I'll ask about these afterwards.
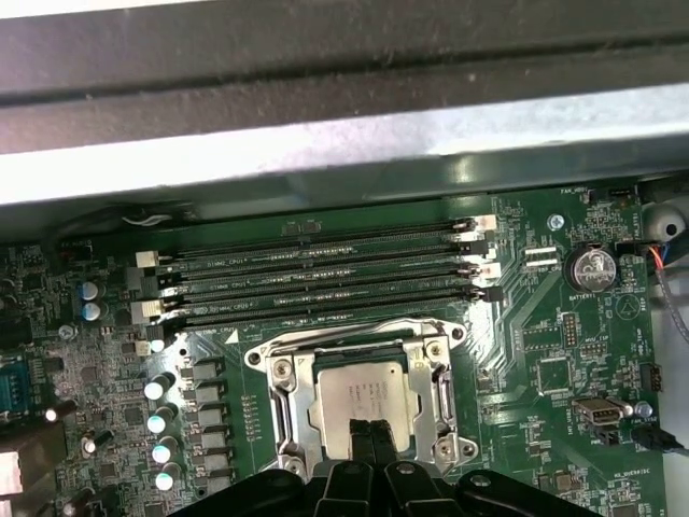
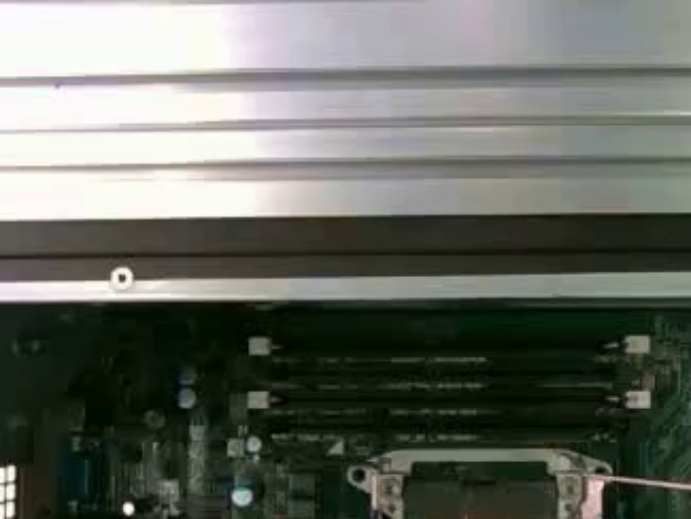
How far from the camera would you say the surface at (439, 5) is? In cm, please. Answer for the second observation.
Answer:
roughly 37.2 cm
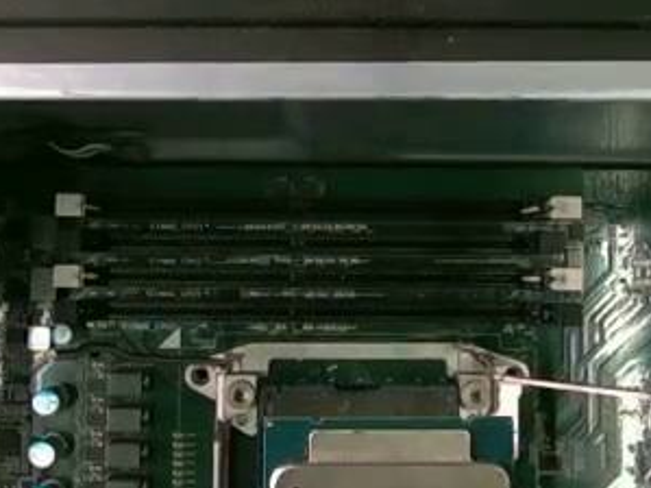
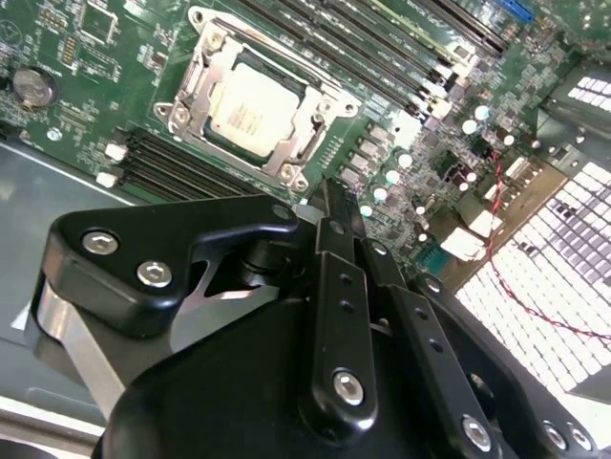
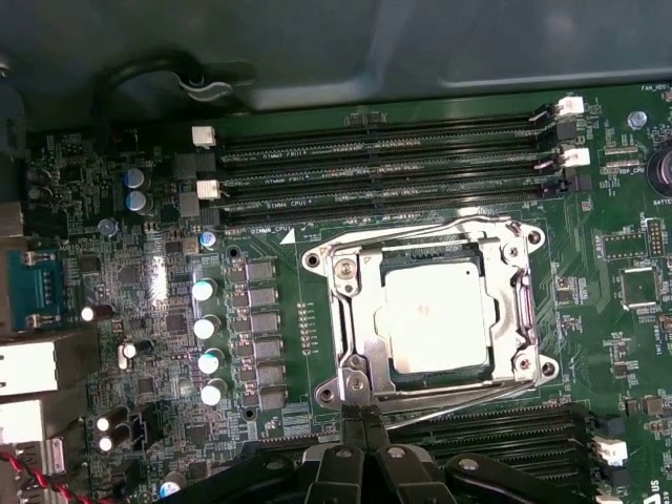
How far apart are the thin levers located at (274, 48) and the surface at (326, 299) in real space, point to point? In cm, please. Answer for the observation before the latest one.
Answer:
roughly 16.4 cm
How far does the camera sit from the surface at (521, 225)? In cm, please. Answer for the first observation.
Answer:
roughly 19.9 cm
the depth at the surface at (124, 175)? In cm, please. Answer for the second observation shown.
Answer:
roughly 38.6 cm
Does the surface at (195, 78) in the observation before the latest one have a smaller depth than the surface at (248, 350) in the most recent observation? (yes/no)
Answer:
no
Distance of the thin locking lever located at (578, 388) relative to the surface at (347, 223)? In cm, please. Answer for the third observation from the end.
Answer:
roughly 8.5 cm
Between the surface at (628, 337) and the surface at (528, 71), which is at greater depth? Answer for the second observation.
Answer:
the surface at (528, 71)
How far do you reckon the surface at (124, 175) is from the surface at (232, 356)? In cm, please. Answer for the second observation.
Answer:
roughly 10.1 cm
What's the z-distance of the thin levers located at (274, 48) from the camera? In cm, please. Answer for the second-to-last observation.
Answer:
roughly 20.1 cm
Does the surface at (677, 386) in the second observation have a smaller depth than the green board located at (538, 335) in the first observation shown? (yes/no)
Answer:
no
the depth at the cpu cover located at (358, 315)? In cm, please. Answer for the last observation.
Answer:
roughly 16.6 cm
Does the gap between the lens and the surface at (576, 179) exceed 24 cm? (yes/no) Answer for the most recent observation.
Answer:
no
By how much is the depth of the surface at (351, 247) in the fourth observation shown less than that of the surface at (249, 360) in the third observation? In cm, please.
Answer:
14.5 cm
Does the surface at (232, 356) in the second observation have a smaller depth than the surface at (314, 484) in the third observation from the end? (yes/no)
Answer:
no
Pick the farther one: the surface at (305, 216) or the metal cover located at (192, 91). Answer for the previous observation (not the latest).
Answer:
the metal cover located at (192, 91)
